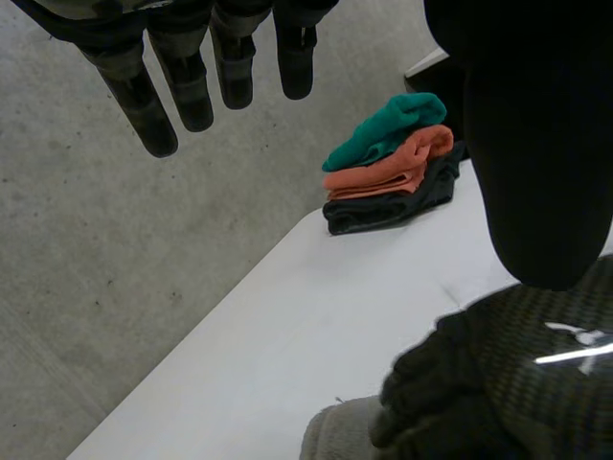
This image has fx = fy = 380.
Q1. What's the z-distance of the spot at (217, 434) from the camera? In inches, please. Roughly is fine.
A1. 16 in.

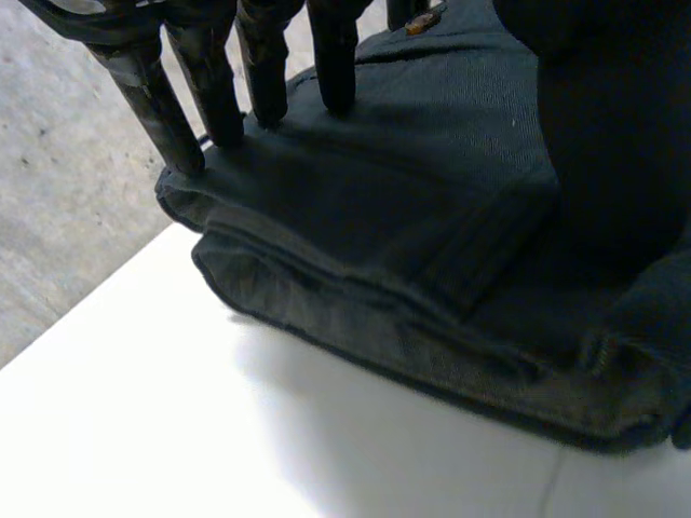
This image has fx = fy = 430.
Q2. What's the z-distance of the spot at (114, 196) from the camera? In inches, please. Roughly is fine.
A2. 21 in.

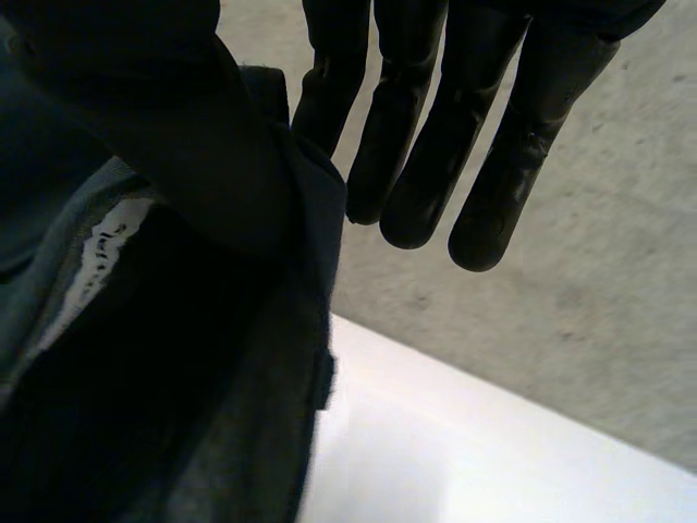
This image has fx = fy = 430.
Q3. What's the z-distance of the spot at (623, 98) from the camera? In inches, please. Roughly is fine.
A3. 20 in.

